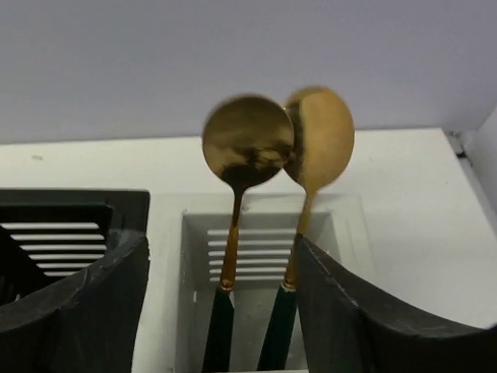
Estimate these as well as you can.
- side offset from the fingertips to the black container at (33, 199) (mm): 93 to the left
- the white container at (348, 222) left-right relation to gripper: right
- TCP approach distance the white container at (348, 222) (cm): 3.4
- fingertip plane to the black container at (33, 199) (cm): 4.1
